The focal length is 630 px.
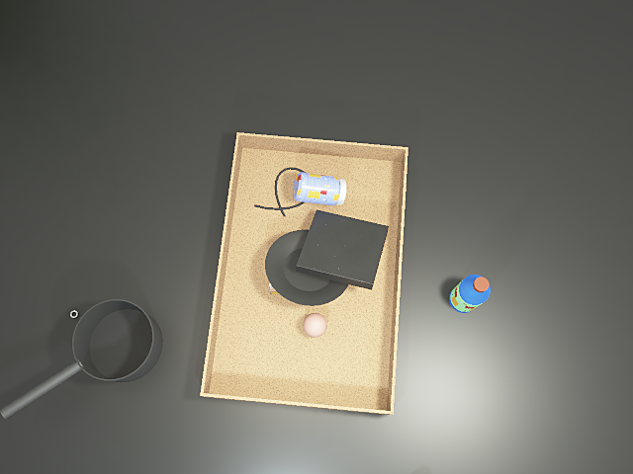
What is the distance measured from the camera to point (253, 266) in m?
1.457

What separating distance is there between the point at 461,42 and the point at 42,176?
1.100 meters

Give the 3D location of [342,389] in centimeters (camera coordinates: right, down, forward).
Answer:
(5.7, 33.4, 138.0)

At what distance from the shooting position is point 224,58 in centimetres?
161.3

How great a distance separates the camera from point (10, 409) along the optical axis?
124.9cm

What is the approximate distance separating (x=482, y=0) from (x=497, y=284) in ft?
2.517

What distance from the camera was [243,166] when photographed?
60.10 inches

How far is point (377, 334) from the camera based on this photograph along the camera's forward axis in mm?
1415

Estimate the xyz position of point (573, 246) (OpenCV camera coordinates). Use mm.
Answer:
(601, 22, 1479)

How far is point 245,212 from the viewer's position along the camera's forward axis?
1493mm

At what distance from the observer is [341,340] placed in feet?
4.627

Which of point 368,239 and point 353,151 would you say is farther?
point 353,151

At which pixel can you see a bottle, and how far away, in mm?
(470, 293), 1309 mm

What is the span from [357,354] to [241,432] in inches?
11.87

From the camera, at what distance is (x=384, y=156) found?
1.512 meters

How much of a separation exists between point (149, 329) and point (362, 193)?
1.913ft

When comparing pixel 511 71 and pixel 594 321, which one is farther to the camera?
pixel 511 71

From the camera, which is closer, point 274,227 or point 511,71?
point 274,227
